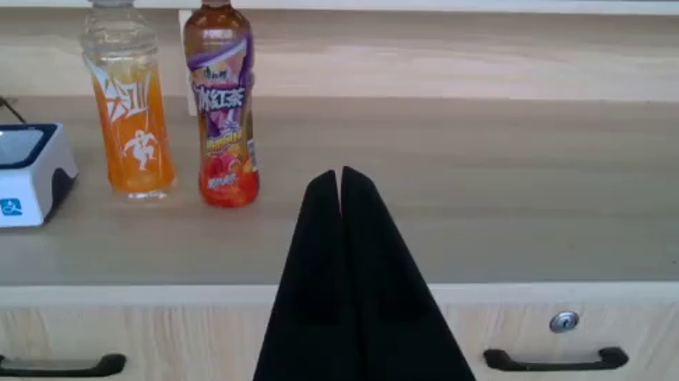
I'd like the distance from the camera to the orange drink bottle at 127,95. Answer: 41.0 cm.
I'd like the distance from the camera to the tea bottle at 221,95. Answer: 40.0 cm.
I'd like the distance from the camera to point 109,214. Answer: 45.5 cm.
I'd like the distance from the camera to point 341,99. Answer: 77.1 cm.
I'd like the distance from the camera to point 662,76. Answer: 82.8 cm.
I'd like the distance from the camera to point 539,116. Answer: 76.1 cm.
